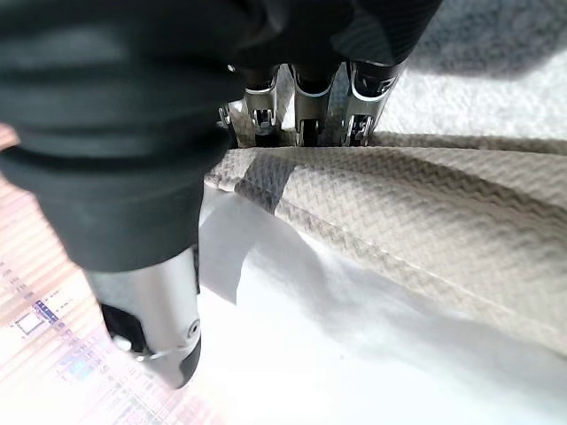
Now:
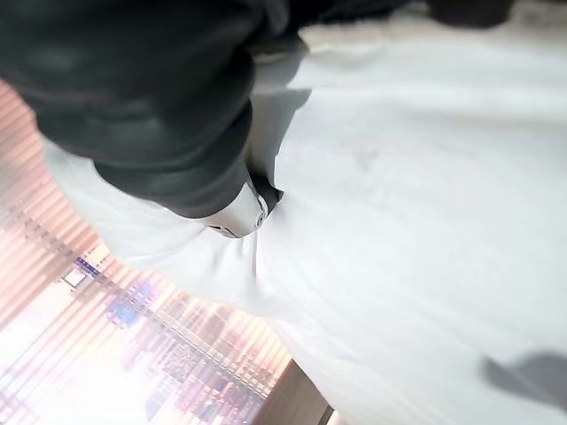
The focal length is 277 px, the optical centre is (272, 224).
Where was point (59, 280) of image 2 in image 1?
[12, 324]
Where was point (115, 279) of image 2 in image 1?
[74, 327]
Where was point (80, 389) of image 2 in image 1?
out of view
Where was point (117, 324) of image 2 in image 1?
[67, 380]
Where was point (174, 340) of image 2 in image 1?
[130, 403]
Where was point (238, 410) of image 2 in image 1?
out of view
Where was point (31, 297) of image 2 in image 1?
out of view
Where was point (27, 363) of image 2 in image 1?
out of view
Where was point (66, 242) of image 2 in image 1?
[27, 282]
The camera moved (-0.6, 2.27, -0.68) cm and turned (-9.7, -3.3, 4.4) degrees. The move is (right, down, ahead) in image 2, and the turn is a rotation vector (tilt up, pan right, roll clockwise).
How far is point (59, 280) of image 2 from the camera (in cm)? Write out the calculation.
In image 1: (12, 324)
Lens distortion: small
With the camera's turn undone = (12, 324) rotated by (9.7, 3.3, -4.4) degrees = (58, 287)
Disparity in y = 287 − 280 = 7 px, too small to triangulate
Estimated depth ≈ 78.3 cm
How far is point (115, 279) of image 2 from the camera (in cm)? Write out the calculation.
In image 1: (74, 327)
Lens distortion: small
With the camera's turn undone = (74, 327) rotated by (9.7, 3.3, -4.4) degrees = (112, 286)
Disparity in y = 286 − 279 = 7 px, too small to triangulate
Estimated depth ≈ 83.0 cm
